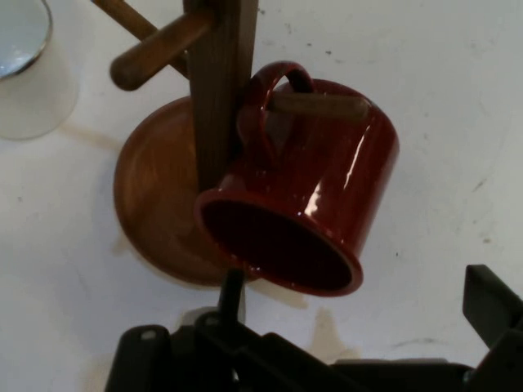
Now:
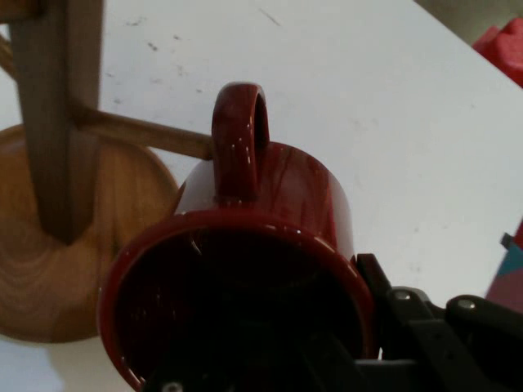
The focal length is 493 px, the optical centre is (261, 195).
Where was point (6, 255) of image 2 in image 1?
[183, 216]
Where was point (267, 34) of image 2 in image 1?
out of view
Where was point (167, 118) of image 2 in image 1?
hidden
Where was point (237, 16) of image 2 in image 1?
out of view
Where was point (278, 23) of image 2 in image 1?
out of view
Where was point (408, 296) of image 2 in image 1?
on the gripper
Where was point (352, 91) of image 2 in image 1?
[471, 16]
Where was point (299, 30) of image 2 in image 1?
out of view
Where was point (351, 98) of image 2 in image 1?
[471, 23]
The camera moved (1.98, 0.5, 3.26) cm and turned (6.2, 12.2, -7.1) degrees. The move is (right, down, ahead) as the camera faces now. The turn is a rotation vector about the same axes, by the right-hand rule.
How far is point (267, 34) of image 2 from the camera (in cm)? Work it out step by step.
Match in image 1: out of view, so can't triangulate
Estimated depth: about 47.2 cm
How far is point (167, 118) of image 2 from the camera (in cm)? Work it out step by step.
Match in image 1: hidden, so can't triangulate
Estimated depth: about 39.2 cm
